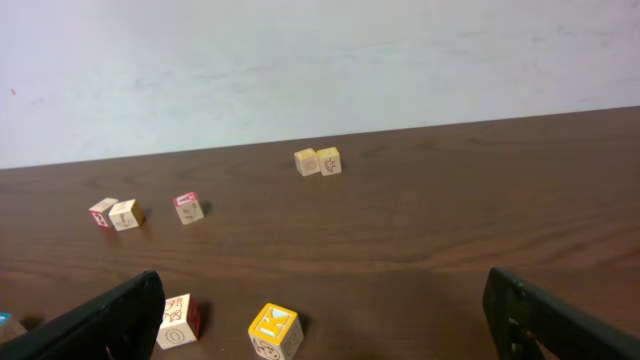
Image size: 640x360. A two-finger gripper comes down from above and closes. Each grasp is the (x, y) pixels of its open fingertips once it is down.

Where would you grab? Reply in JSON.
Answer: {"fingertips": [[290, 174], [347, 168]]}

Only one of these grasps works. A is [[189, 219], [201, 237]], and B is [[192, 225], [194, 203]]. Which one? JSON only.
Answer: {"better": "B", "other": "finger_hits_object"}

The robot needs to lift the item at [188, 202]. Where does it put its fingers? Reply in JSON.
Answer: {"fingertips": [[172, 218], [211, 205]]}

